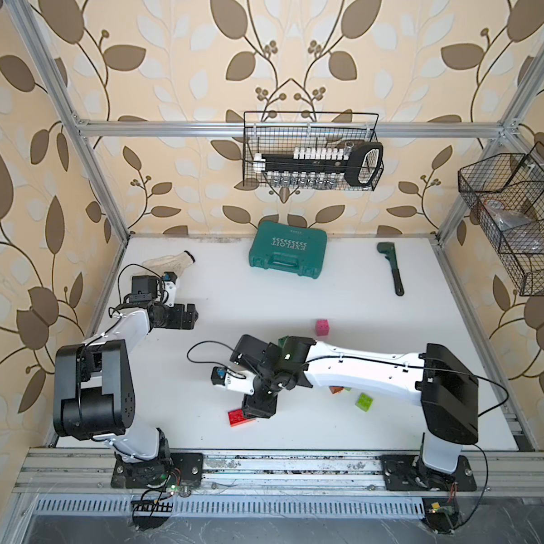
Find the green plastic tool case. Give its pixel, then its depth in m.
(291, 248), 1.129 m
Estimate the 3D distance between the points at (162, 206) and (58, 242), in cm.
36.1
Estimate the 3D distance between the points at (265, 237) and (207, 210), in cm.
22.4
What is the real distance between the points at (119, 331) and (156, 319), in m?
0.162
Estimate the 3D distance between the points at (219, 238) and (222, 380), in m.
0.646
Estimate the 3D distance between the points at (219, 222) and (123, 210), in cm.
34.2
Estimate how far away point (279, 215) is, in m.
1.194
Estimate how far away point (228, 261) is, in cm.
114.5
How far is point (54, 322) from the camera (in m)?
0.879
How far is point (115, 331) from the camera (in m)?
0.551
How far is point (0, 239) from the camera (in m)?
0.698
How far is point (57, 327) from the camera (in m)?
0.890
